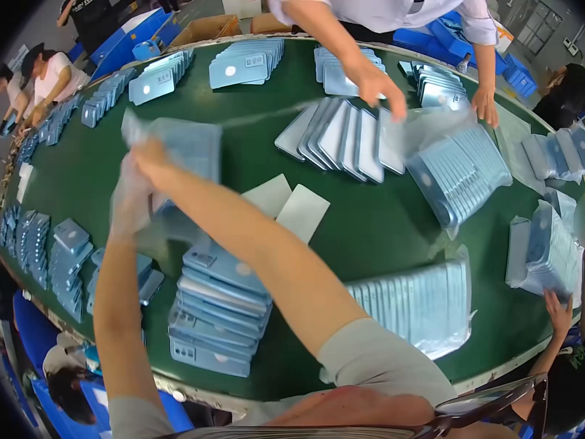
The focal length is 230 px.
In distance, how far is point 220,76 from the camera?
1.639ft

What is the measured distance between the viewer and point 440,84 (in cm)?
44.6

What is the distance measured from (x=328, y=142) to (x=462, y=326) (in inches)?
16.64

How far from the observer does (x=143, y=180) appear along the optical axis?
31.0cm

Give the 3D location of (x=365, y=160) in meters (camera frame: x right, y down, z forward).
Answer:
(0.141, -0.117, 0.412)

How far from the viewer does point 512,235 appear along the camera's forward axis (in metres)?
0.38

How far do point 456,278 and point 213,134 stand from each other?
53.9 cm

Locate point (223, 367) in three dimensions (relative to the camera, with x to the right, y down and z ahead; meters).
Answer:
(-0.131, 0.269, 0.335)

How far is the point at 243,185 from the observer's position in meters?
0.47

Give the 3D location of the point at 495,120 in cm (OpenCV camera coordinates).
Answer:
(52.4, -26.8, 36.2)

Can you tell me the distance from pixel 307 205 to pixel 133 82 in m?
0.72

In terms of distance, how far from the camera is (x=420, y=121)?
15.83 inches

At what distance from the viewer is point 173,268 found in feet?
1.38

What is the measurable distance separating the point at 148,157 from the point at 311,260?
1.035 feet

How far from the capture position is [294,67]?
541 millimetres

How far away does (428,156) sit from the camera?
369mm

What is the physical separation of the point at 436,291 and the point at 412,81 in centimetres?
61.8
